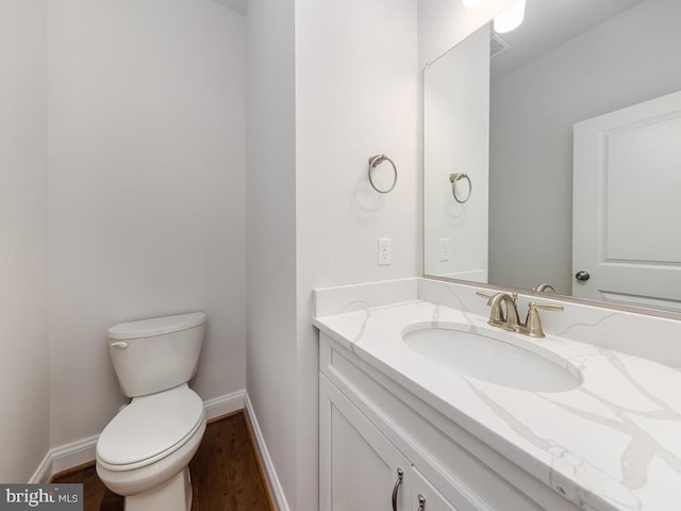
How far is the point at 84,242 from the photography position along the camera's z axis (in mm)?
1371

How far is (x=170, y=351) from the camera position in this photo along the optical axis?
138 centimetres

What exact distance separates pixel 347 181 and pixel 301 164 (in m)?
0.19

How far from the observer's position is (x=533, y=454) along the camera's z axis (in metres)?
0.36

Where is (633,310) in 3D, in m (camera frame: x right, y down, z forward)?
(0.75, 0.14, 0.68)

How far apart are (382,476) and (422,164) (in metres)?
1.15

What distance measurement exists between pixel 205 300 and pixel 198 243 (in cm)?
36

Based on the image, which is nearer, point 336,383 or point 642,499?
point 642,499

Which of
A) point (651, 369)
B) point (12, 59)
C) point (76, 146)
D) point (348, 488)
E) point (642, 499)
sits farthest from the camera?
point (76, 146)

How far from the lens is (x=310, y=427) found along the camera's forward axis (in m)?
0.98

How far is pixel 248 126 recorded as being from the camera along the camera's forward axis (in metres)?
1.67

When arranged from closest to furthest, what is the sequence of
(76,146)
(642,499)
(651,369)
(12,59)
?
(642,499), (651,369), (12,59), (76,146)

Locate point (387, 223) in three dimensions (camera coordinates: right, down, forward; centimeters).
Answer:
(20, -14, 115)

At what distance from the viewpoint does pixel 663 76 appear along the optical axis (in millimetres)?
649

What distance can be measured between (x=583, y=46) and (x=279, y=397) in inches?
62.0

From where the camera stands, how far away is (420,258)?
1.25m

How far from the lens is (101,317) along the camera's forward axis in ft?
4.65

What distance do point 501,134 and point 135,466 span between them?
1752 millimetres

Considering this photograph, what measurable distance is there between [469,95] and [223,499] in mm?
2071

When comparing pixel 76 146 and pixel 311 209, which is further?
pixel 76 146

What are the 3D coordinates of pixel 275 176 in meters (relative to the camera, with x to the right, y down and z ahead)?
(-0.28, -0.34, 1.14)

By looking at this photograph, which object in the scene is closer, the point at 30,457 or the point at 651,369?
the point at 651,369

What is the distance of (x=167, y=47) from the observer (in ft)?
5.04
